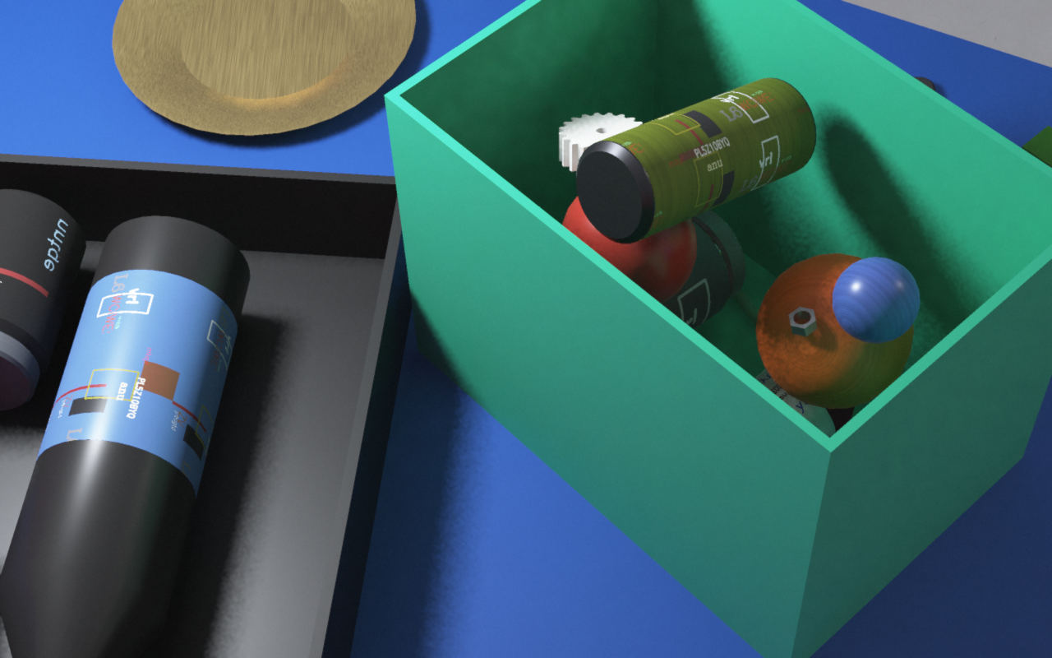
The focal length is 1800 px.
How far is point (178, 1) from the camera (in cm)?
127.2
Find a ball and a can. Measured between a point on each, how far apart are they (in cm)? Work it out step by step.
Ball: pixel (875, 300), depth ≈ 87.5 cm
Can: pixel (694, 159), depth ≈ 89.0 cm
Difference in the image plane ≈ 11.1 cm
Depth difference = 89.0 - 87.5 = 1.5 cm
Total distance = sqrt(difference in the image plane^2 + depth difference^2) = sqrt(11.1^2 + 1.5^2) = 11.2 cm
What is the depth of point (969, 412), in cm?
89.9
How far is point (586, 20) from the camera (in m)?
1.00
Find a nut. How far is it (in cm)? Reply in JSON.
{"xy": [801, 316], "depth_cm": 92.0}
